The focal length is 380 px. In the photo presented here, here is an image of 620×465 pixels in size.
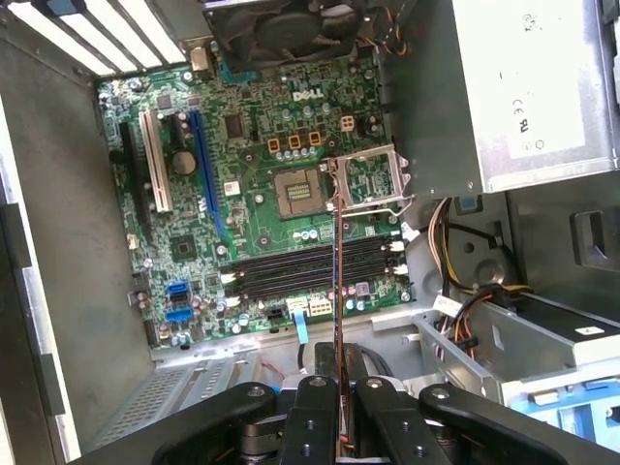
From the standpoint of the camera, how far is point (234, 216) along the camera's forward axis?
341 millimetres

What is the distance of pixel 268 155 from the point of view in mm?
339

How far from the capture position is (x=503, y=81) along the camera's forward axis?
203 millimetres

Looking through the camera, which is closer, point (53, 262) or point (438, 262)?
point (53, 262)

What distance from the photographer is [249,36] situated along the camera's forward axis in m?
0.234

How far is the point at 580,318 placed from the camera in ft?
0.811

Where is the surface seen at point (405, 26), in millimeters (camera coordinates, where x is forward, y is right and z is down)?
(268, 67, -149)

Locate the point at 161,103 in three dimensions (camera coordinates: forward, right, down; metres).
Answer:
(0.331, -0.130, -0.117)

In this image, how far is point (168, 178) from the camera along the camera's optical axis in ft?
1.102

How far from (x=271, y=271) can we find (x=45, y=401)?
0.187 m

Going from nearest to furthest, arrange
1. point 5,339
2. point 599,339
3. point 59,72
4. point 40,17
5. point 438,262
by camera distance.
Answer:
point 5,339, point 599,339, point 40,17, point 59,72, point 438,262

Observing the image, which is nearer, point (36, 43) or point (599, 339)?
point (599, 339)

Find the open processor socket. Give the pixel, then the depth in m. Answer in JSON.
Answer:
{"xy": [301, 190], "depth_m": 0.342}

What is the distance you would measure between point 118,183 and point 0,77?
0.121 m

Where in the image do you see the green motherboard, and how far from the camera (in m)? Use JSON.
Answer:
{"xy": [195, 243], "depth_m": 0.341}

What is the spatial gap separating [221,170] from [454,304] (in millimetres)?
234

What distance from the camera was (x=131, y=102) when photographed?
0.332 metres

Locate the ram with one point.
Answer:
[338, 281]

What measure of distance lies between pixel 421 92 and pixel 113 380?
30.7cm

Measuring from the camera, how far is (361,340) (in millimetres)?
369
